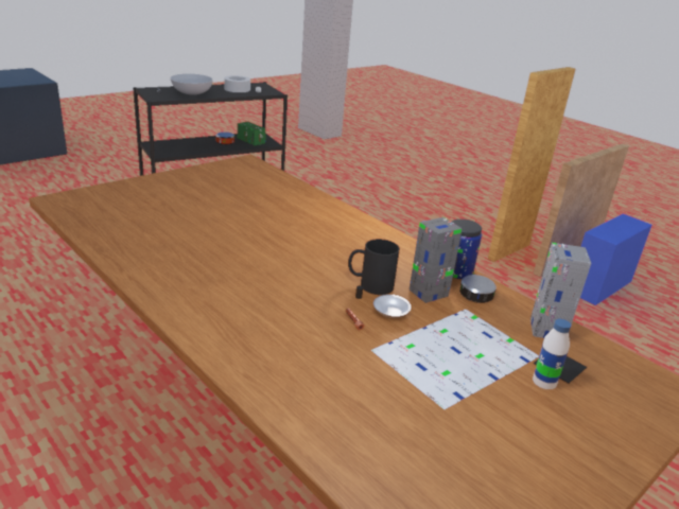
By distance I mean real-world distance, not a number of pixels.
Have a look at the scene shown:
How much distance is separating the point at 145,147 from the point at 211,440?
138.0 centimetres

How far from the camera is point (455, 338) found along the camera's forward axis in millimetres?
1329

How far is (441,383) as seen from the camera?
1.193 metres

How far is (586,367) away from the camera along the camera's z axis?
127.3 centimetres

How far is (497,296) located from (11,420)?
4.943 feet

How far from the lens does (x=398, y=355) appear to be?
4.130ft

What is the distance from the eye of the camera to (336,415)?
1.092 meters

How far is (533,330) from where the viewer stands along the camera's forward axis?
137.1cm

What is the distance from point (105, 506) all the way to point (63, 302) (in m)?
1.057

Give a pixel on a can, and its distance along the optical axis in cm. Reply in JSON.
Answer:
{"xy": [477, 288], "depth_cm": 145.8}

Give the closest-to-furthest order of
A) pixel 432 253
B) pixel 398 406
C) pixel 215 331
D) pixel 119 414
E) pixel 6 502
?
pixel 398 406, pixel 215 331, pixel 432 253, pixel 6 502, pixel 119 414

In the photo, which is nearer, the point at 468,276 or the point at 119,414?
the point at 468,276

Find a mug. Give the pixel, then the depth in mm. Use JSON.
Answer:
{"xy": [378, 266], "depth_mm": 1425}

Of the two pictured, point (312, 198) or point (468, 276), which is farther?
point (312, 198)

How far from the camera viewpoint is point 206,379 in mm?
1165

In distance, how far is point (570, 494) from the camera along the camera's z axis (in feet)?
3.204

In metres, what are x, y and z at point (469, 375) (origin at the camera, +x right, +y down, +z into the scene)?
(0.262, 0.245, 1.220)

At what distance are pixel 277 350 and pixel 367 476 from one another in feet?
1.170

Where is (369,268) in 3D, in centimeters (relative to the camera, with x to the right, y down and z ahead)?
(7.2, 3.4, 143.8)

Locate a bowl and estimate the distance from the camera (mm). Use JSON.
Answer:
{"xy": [392, 305], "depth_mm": 1417}
